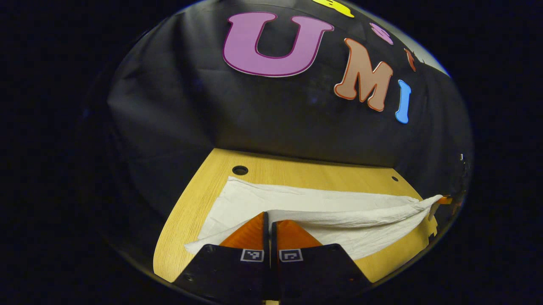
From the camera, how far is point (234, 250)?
61 millimetres

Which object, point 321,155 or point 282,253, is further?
point 321,155

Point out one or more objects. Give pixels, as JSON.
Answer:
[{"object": "wooden table", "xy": [186, 219]}]

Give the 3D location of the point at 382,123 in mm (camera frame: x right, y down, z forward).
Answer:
(397, -125, 348)

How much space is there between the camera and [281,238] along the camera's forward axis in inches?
3.37

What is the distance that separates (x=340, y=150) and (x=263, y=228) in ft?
1.437

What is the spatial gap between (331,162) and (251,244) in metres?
0.489

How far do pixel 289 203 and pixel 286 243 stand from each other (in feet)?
0.737

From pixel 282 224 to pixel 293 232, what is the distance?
0.060ft

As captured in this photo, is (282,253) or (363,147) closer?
(282,253)

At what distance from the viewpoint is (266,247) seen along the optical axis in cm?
7.4

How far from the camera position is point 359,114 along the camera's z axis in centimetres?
34.3

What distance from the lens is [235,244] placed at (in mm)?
75

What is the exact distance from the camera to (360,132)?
1.261 ft

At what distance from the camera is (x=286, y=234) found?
0.303ft

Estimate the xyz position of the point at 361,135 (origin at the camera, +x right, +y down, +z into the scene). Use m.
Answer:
(0.315, -0.076, 0.392)

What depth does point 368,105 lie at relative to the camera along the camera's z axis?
0.315 meters
